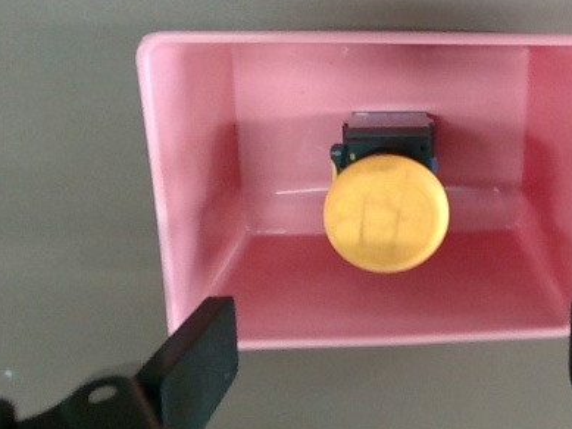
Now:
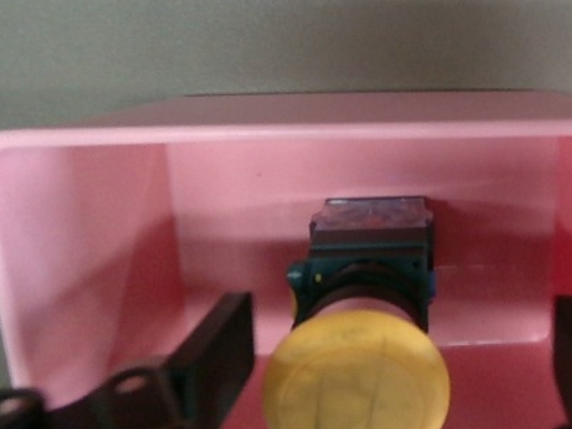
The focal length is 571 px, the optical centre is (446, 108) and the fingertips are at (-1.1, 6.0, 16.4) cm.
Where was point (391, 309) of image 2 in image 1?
[409, 159]
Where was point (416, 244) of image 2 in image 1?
[423, 135]
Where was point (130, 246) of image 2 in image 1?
[212, 135]
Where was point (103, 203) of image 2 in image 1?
[200, 99]
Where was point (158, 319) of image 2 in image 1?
[227, 195]
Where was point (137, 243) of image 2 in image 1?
[216, 134]
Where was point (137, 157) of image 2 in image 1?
[217, 72]
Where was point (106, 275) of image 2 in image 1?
[202, 151]
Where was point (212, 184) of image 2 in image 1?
[266, 99]
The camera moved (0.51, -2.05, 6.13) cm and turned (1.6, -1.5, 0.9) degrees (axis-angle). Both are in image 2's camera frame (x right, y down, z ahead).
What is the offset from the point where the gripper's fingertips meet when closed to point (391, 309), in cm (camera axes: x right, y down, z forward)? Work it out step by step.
Same point in image 1: (409, 159)
Lens distortion: small
Corrected for the turn = (409, 159) rotated by (-1.6, 1.5, -0.9) degrees = (425, 175)
Disparity in y = 175 - 309 = -134 px
Pixels from centre = 175 - 108 = 67 px
Depth = (focal length * move down - pixels from centre * move ahead) / disparity = (571 * (-2.05) - 67 * 6.13) / (-134) = (-1170.55 - 410.71) / (-134) = -1581.26 / (-134) = 11.8 cm
Right of the camera = (x - centre x) * depth / focal length = (391 - 446) * 11.8 / 571 = -1.1 cm
Down from the camera = (y - centre y) * depth / focal length = (309 - 108) * 11.8 / 571 = 4.2 cm
Offset = (right, down, depth) - fingertips = (-1.1, 4.2, 11.8) - (-1.1, 6.0, 16.4) = (0.0, -1.8, -4.6) cm
Would the fingertips close on that exact spot? no
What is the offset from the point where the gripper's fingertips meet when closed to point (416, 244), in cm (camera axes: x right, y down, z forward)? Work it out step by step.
Same point in image 1: (423, 135)
Lens distortion: small
Corrected for the turn = (423, 135) rotated by (-1.6, 1.5, -0.9) degrees = (438, 151)
Disparity in y = 151 - 244 = -93 px
Pixels from centre = 151 - 108 = 43 px
Depth = (focal length * move down - pixels from centre * move ahead) / disparity = (571 * (-2.05) - 43 * 6.13) / (-93) = (-1170.55 - 263.59) / (-93) = -1434.14 / (-93) = 15.4 cm
Right of the camera = (x - centre x) * depth / focal length = (416 - 446) * 15.4 / 571 = -0.8 cm
Down from the camera = (y - centre y) * depth / focal length = (244 - 108) * 15.4 / 571 = 3.7 cm
Offset = (right, down, depth) - fingertips = (-0.8, 3.7, 15.4) - (-1.1, 6.0, 16.4) = (0.3, -2.3, -1.0) cm
Would the fingertips close on that exact spot? no
